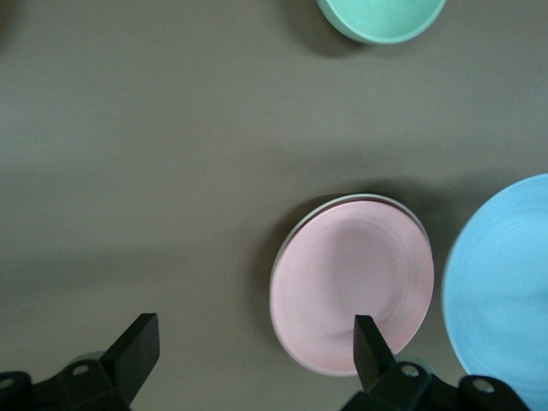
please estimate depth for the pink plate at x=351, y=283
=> 375 mm
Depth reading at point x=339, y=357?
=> 377 mm
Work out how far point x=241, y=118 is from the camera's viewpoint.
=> 329 mm
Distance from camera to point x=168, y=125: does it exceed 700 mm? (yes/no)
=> no
